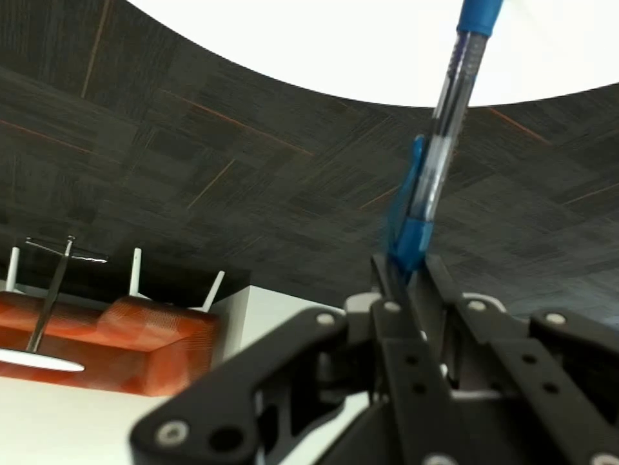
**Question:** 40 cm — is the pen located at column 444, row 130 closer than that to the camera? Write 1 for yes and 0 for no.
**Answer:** 1

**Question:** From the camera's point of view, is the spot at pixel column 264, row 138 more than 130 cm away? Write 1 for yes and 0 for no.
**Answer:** 1

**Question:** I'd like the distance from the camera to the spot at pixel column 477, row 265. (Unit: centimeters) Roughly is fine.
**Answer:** About 294 cm from the camera.

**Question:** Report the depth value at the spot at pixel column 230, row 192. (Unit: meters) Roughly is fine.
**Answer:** Maybe 2.37 m.

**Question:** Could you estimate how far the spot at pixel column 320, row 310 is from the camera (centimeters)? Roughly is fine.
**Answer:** It's 12 cm away.

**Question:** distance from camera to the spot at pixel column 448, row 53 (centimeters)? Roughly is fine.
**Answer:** That's 37 cm.

